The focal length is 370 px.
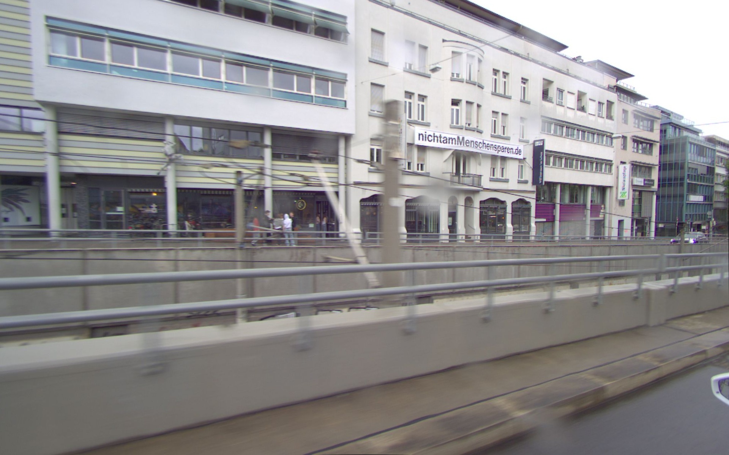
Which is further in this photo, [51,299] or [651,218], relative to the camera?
[651,218]

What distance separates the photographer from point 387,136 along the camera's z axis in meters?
3.57

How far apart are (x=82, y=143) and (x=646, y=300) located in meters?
22.2

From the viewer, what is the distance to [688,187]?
61.1m

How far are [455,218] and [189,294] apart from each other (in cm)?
2315

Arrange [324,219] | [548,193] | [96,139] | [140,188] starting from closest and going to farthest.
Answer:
[96,139] → [140,188] → [324,219] → [548,193]

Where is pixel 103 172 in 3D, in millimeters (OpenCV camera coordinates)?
(-13382, -2814, 18985)

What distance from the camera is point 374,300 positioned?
13.0 meters

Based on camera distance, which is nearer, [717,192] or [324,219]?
[324,219]

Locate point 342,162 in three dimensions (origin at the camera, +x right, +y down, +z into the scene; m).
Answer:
(-1.59, -4.18, 23.84)

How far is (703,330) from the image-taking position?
5.26 m

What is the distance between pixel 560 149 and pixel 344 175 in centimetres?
2560

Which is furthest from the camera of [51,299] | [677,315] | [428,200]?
[428,200]

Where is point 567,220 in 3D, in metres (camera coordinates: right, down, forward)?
(22.15, -1.00, 41.32)

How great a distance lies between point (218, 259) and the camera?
1029cm

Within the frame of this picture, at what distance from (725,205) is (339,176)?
87.9 metres

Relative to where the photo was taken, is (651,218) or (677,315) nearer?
(677,315)

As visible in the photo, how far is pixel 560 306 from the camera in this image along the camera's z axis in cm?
445

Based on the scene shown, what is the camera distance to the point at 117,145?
60.6 feet

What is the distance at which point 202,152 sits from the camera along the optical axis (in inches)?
803

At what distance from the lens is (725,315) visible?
6.17 m

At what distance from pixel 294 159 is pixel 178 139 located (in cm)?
701

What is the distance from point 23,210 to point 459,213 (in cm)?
2738
